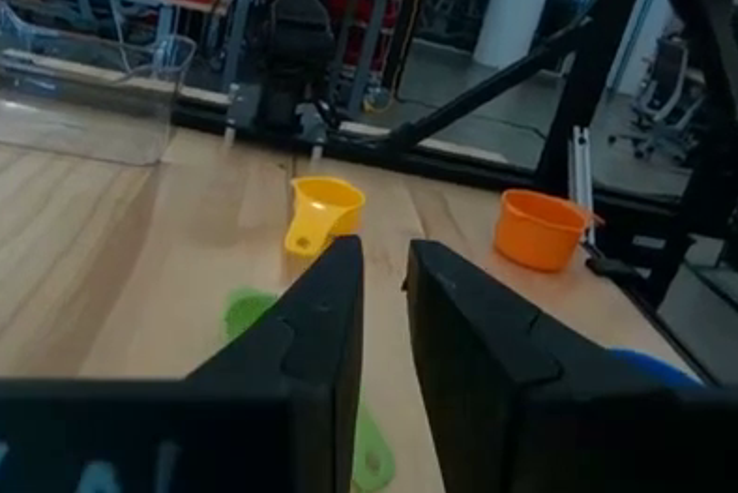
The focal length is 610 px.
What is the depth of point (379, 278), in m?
0.509
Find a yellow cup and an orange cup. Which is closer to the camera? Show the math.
Yellow cup: at (332, 220), depth: about 52.2 cm
Orange cup: at (546, 222), depth: about 59.2 cm
Comparison: 52.2 < 59.2
Closer: yellow cup
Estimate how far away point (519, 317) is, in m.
0.073
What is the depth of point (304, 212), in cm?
52.0
